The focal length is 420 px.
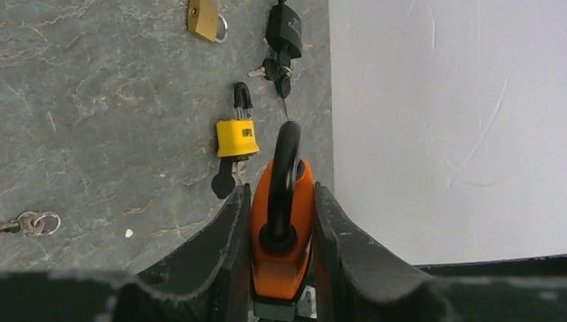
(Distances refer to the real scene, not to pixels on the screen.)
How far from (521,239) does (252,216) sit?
0.675 meters

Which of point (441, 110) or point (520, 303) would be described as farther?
point (441, 110)

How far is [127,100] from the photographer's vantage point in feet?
1.037

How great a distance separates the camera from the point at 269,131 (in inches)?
20.42

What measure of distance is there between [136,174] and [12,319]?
31.0cm

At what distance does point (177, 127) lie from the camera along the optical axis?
36.9cm

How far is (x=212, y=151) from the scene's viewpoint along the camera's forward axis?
415mm

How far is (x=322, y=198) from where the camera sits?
0.128 metres

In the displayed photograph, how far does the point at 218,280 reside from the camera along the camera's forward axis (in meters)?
0.075

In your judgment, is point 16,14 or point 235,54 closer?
point 16,14

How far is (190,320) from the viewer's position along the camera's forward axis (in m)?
0.052

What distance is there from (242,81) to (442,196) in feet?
1.410

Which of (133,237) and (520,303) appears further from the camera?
(133,237)

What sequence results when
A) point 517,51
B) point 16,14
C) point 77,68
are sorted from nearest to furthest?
1. point 16,14
2. point 77,68
3. point 517,51

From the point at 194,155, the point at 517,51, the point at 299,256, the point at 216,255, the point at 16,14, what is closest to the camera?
the point at 216,255

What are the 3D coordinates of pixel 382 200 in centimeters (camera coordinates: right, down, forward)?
(17.7, 7.0, 75.7)

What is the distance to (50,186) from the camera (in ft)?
0.862

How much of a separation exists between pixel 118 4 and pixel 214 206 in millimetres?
203

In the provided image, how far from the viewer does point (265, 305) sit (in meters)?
0.142

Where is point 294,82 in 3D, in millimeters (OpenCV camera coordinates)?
(16, -109, 583)

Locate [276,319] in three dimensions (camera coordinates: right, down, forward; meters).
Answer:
(-0.002, 0.054, 0.146)

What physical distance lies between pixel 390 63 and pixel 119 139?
0.527 m

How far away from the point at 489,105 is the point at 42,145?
627 mm
